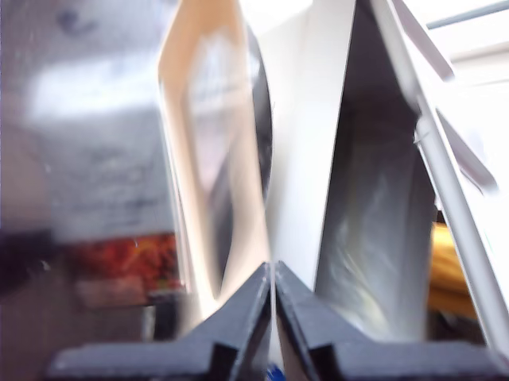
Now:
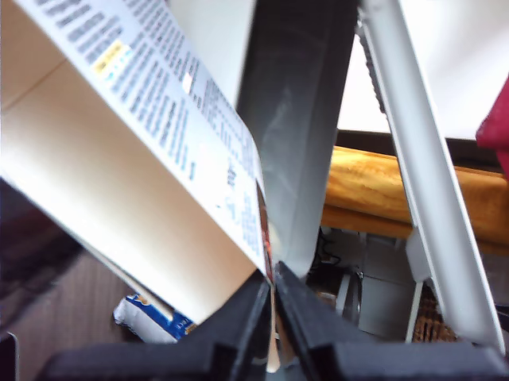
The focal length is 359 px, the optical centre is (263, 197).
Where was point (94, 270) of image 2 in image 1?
hidden
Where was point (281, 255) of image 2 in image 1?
[387, 333]
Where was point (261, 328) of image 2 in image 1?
on the gripper
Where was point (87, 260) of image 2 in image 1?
hidden
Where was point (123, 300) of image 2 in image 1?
hidden
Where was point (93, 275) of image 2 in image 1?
hidden
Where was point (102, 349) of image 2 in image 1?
on the gripper
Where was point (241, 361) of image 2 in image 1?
on the gripper
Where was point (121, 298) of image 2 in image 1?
hidden
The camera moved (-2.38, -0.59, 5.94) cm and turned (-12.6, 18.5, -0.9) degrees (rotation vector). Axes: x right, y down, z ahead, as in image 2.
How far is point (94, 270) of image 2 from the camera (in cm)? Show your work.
Match in image 1: hidden, so can't triangulate
Depth ≈ 101.7 cm
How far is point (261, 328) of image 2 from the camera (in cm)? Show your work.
Match in image 1: it moves with the camera, so can't triangulate
Depth ≈ 10.4 cm
